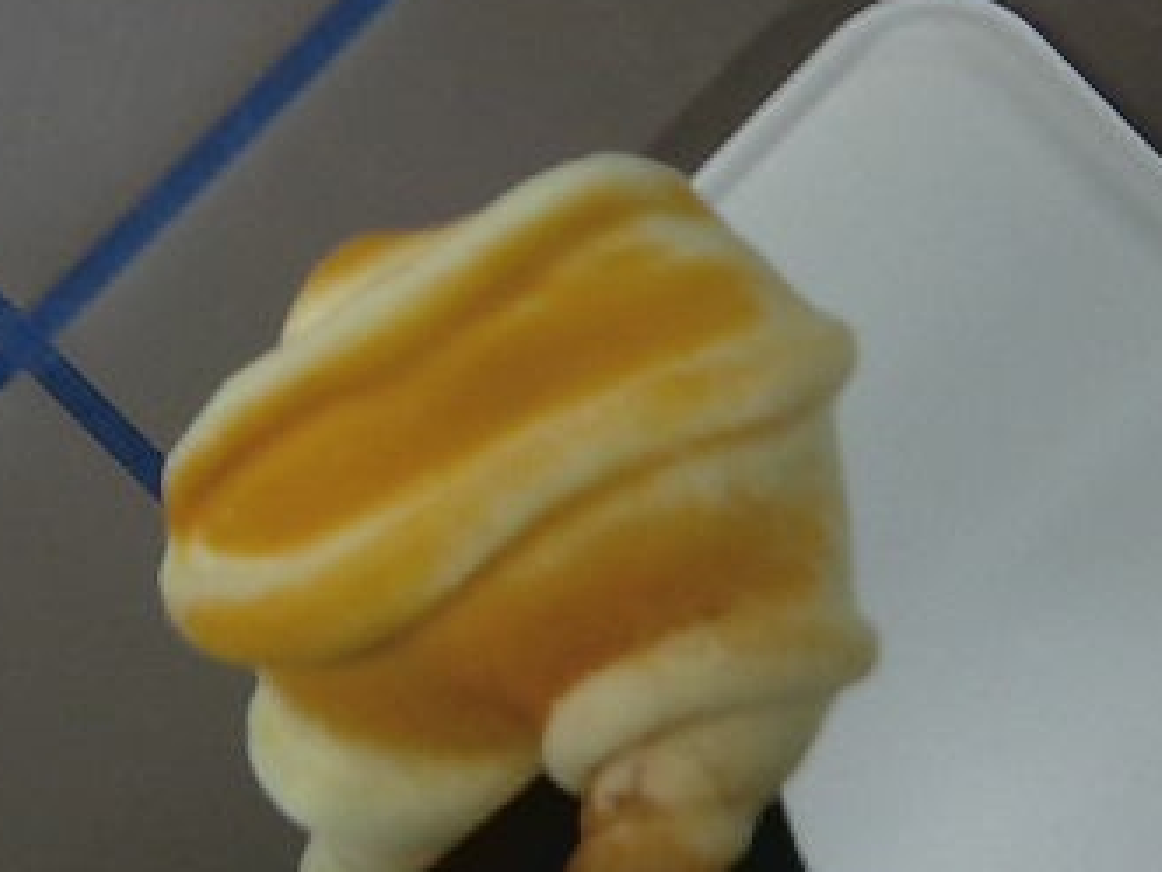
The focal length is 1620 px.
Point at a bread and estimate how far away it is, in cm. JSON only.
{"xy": [512, 527], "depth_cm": 13.4}
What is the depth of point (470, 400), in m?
0.14
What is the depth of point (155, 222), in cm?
42.8
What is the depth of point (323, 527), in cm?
13.9
